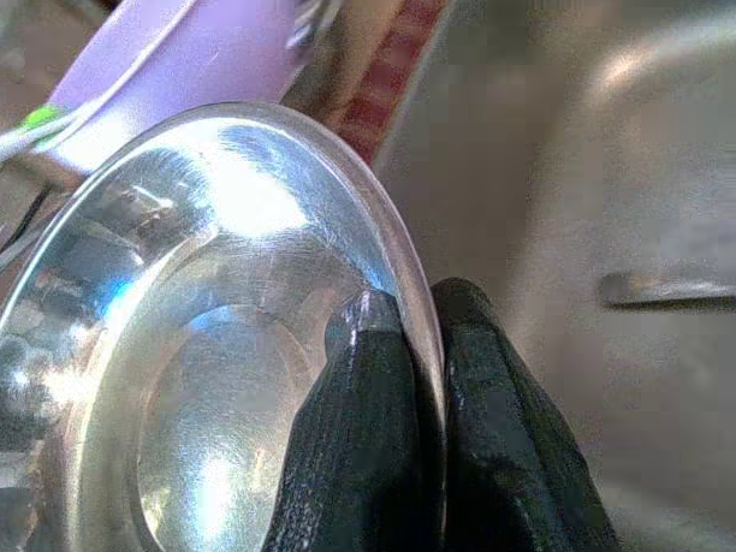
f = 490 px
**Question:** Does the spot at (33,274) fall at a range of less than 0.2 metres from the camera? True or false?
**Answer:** true

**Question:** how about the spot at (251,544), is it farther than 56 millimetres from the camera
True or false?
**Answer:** true

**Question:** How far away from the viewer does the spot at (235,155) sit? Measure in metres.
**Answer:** 0.137 metres

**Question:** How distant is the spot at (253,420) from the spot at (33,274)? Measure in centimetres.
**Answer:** 9.2 centimetres

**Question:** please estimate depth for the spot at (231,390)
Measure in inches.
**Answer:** 5.6 inches

